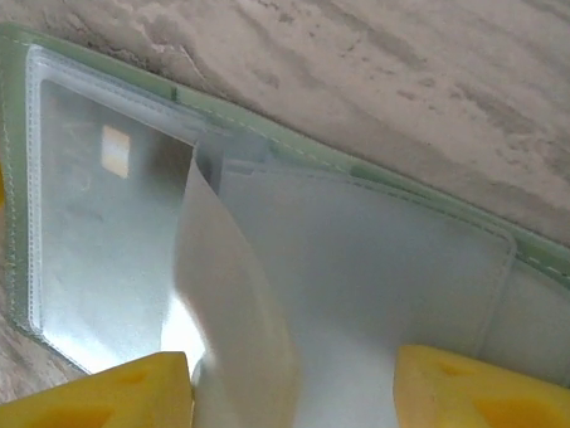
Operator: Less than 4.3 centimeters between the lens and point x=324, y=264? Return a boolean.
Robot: False
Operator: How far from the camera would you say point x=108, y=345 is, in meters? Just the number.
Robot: 0.144
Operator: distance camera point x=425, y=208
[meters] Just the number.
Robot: 0.085
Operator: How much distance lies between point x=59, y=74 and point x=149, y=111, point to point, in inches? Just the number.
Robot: 1.2
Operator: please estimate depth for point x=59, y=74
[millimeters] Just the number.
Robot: 116
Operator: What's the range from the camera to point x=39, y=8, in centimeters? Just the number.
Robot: 13.0
